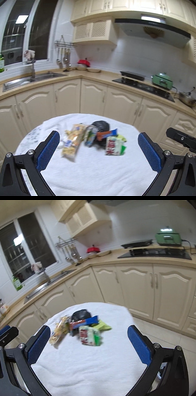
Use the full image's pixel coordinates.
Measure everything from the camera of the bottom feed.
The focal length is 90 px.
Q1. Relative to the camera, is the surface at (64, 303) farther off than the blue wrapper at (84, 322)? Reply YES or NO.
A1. YES

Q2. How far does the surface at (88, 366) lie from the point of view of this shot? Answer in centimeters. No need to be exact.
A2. The camera is 23 centimeters from the surface at (88, 366).

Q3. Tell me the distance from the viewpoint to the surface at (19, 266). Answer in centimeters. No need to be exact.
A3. 107 centimeters from the camera.

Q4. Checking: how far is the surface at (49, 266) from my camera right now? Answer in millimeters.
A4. The surface at (49, 266) sits about 1385 millimeters away.

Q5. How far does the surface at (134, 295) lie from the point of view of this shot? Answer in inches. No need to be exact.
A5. Looks like 38 inches.

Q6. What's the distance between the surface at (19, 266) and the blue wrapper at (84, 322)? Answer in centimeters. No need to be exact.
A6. Roughly 158 centimeters.

